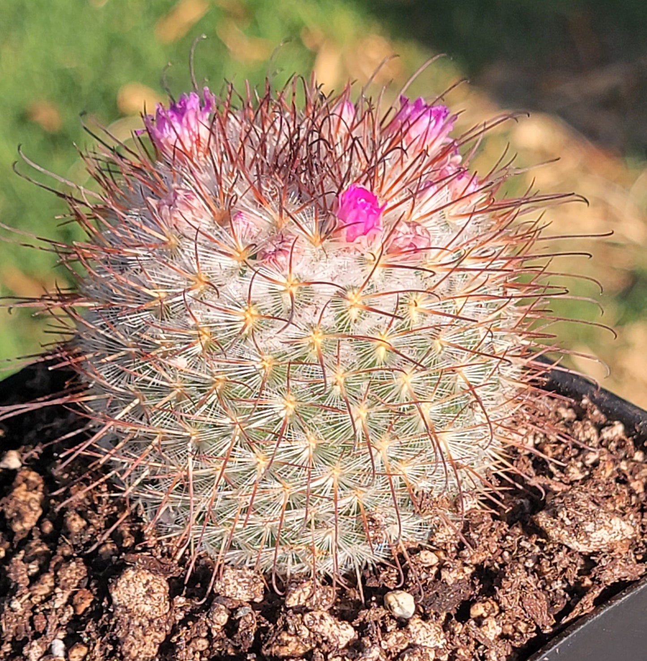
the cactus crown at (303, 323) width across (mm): 70
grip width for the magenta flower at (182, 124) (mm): 11
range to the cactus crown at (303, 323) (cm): 16.2
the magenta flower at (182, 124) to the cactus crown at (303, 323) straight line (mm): 38
